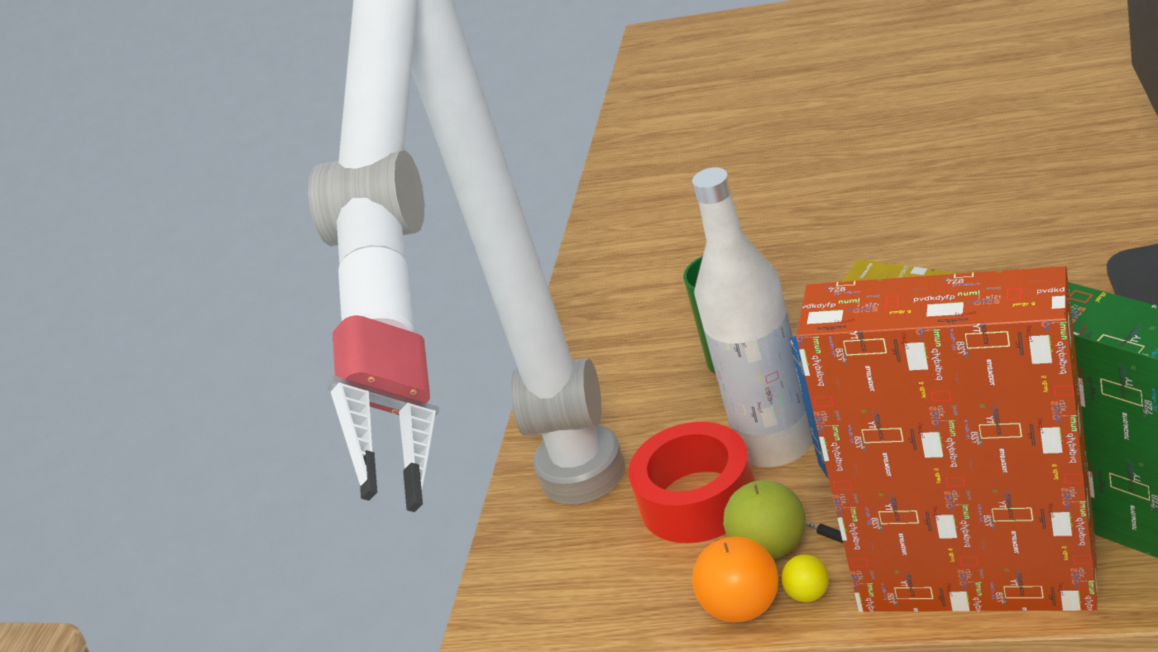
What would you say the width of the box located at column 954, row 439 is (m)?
about 0.2 meters
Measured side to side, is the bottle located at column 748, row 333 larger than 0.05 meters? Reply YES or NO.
YES
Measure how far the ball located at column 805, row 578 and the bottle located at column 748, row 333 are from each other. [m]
about 0.2 meters
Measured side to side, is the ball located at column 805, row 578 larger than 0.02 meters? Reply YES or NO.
YES
